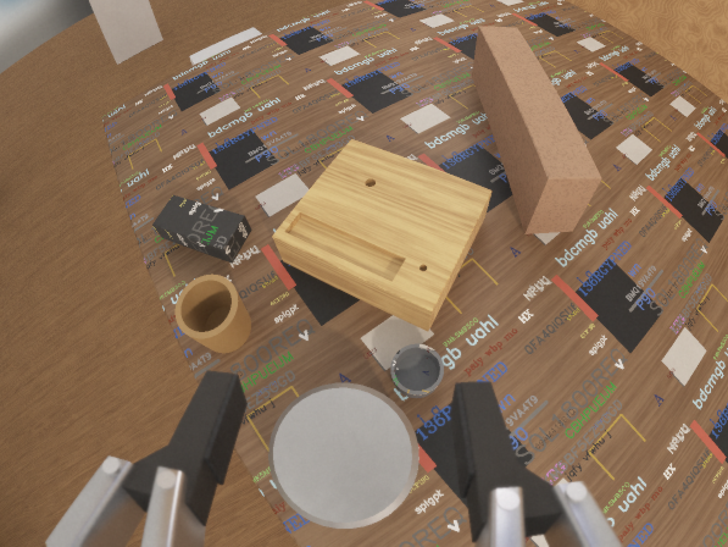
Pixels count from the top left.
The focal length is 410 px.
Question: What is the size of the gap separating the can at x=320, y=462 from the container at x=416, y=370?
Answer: 1.1 cm

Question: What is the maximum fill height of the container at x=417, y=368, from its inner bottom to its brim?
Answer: 1.2 cm

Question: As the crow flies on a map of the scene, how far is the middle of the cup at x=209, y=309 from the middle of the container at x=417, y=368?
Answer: 14.1 cm

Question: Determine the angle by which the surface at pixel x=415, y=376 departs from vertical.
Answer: 90 deg

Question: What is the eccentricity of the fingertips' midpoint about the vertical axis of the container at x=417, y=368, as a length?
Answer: 5.5 cm

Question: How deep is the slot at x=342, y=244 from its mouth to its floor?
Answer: 0.6 cm

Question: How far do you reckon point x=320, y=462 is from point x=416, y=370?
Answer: 8.9 cm

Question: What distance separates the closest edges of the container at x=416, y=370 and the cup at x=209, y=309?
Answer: 10.2 cm

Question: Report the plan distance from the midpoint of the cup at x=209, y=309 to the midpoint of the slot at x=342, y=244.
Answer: 10.1 cm

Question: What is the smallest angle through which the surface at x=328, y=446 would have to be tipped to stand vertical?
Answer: 90 deg

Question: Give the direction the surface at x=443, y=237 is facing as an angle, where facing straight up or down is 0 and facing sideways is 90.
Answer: 0 deg

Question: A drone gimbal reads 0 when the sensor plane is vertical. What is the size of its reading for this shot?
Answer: 61 deg

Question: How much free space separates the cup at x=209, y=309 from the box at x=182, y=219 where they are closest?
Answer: 3.2 cm

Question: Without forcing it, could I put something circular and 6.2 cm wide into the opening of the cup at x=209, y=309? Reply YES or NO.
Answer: NO

